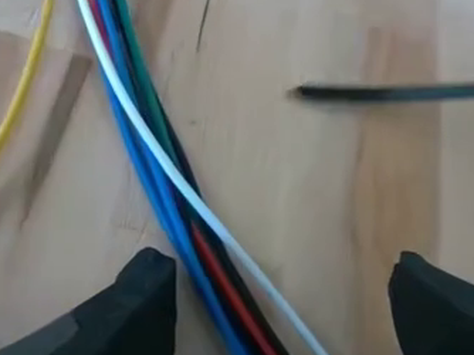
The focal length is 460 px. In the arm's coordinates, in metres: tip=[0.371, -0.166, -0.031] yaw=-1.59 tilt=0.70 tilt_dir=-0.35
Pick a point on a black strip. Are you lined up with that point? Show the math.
Black strip: pixel (334, 91)
Where the gripper would land if lowered vertically: (275, 277)
Error right in the picture ≈ 0.018 m
Error up in the picture ≈ 0.052 m
Picture right, in the arm's axes = (cos(yaw), sin(yaw)) = (cos(-1.59), sin(-1.59)) = (-0.019, -1.000)
Picture up, in the arm's axes = (-sin(yaw), cos(yaw)) = (1.000, -0.019)
Move = error right × picture right + error up × picture up = 0.018 × (-0.019, -1.000) + 0.052 × (1.000, -0.019) = (0.052, -0.019) m
New position = tip + move = (0.371, -0.166) + (0.052, -0.019) = (0.423, -0.185) m
Length of the move = √(0.052² + (-0.019)²) = 0.055 m
Lined up (within 0.02 m)? 0.055 ≥ 0.02, so no
